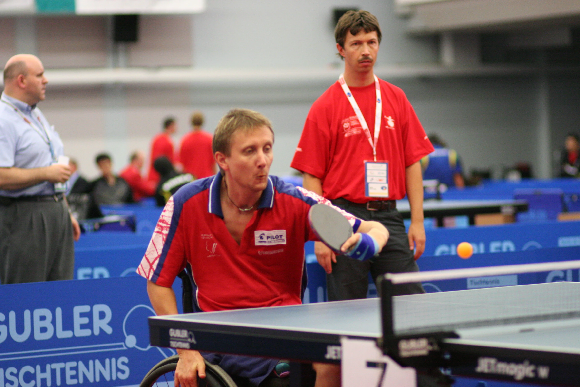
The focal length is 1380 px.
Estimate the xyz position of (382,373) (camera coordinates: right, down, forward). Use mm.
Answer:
(198, 387, 2953)

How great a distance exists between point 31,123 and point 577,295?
13.3 ft

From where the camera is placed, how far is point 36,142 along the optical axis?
24.4 feet

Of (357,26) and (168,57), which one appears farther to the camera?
(168,57)

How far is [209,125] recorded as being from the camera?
26.8m

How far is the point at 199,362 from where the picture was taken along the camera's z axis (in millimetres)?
4041

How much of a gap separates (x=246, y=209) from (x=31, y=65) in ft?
10.0

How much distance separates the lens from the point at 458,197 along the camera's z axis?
603 inches

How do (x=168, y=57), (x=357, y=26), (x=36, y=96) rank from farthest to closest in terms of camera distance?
(x=168, y=57) > (x=36, y=96) > (x=357, y=26)

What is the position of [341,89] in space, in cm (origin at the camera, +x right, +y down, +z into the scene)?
(23, -47, 620)

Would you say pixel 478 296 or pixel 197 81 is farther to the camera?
pixel 197 81

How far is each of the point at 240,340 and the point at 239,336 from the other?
0.04ft

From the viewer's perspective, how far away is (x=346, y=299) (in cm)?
559

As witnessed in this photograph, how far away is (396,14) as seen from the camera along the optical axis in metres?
28.6

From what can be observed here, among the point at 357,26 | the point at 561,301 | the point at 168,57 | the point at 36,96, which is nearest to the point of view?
the point at 561,301

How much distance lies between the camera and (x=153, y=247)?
4523 mm

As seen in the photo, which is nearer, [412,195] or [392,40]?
[412,195]

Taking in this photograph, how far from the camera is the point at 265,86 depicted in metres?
27.2

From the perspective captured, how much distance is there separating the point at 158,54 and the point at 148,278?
21.5 metres

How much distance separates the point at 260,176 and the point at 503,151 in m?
27.8

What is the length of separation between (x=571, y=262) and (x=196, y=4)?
812 inches

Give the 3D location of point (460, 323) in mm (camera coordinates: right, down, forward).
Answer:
(377, 286, 3034)

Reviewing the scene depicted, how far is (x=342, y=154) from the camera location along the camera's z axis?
6.08 meters
